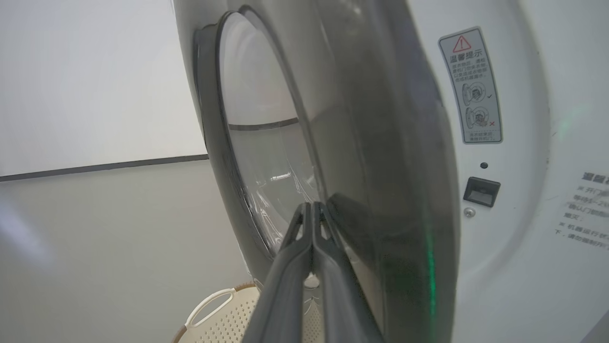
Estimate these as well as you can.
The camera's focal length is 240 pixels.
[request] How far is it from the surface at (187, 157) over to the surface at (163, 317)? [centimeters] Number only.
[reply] 116.1
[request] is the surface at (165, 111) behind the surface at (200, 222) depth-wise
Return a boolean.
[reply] True
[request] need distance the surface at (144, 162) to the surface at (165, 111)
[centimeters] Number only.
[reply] 38.6
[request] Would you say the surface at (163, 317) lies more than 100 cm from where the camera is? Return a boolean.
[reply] False
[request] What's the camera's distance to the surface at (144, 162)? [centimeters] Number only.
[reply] 150.3
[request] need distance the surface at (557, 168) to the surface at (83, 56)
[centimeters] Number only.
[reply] 182.0
